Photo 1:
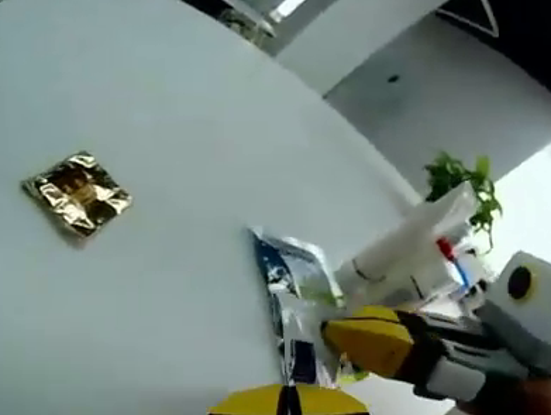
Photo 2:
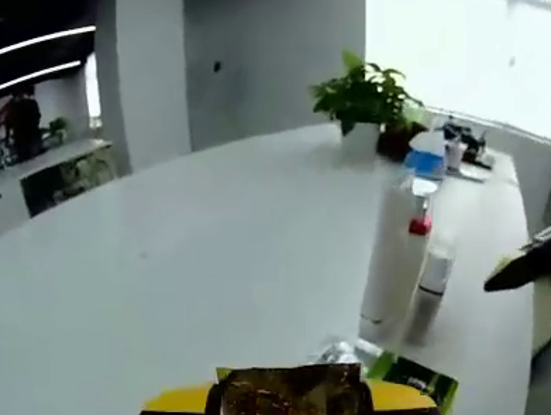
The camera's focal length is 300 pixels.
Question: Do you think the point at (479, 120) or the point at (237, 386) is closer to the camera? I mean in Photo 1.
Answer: the point at (237, 386)

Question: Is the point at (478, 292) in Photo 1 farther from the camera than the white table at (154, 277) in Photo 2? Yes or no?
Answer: yes

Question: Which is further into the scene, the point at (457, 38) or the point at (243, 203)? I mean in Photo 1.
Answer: the point at (457, 38)

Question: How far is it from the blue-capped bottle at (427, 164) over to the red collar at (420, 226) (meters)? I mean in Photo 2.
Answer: 0.653 metres

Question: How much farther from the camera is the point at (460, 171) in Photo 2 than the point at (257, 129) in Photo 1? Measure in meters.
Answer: 0.463 metres

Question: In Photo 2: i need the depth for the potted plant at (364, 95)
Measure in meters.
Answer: 0.966 metres

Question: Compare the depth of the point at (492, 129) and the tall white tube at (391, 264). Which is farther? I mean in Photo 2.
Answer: the point at (492, 129)

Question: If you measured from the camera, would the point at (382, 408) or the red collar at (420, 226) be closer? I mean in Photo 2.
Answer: the point at (382, 408)

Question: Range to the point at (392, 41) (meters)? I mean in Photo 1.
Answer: 3.064 metres

